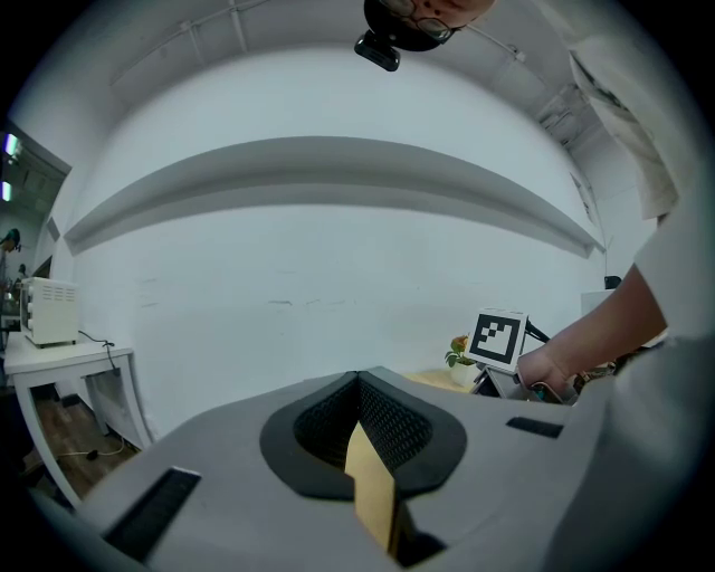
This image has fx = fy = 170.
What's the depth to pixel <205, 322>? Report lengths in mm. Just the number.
463
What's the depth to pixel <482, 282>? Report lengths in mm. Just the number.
609
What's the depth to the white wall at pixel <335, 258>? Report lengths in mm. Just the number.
538
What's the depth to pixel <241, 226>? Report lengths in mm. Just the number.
508
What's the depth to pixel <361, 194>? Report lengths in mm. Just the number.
570
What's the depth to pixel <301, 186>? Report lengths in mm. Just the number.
545
